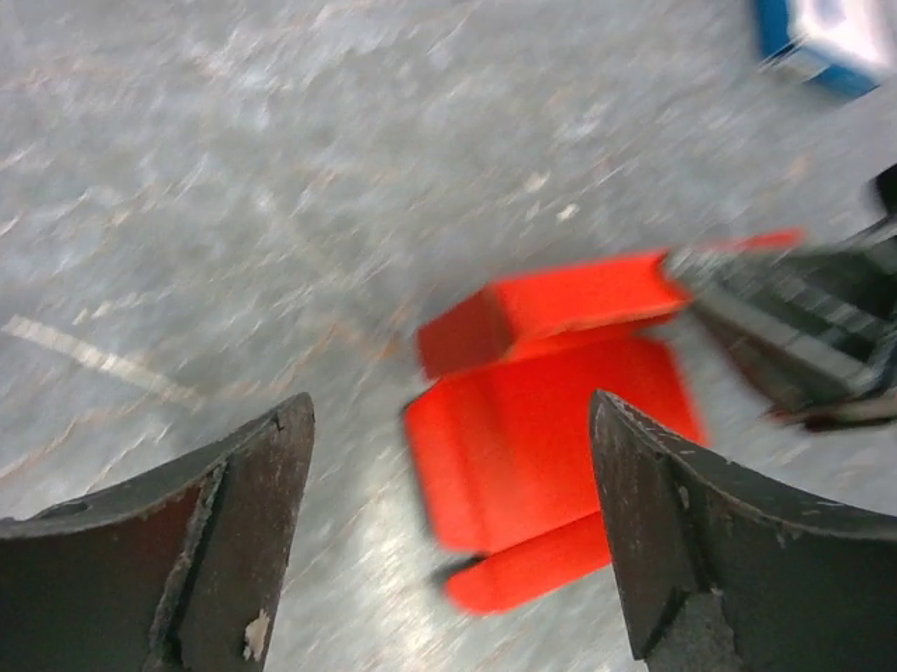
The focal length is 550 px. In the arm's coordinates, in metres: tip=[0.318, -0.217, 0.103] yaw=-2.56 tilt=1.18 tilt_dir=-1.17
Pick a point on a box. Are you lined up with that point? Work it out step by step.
Box: pixel (830, 42)
Where the gripper would land if lowered vertically: (362, 439)
Error right in the image ≈ 0.332 m
Error up in the image ≈ 0.298 m
Image right, in the arm's axes = (cos(yaw), sin(yaw)) = (cos(-2.56), sin(-2.56)) = (-0.836, -0.549)
Image up, in the arm's axes = (-sin(yaw), cos(yaw)) = (0.549, -0.836)
Move = error right · image right + error up · image up = 0.332 · (-0.836, -0.549) + 0.298 · (0.549, -0.836) = (-0.114, -0.431) m
Target = tip + move = (0.318, -0.217) + (-0.114, -0.431) = (0.204, -0.648) m
Length of the move = √((-0.114)² + (-0.431)²) = 0.446 m
Lined up (within 0.02 m)? 0.446 ≥ 0.02, so no
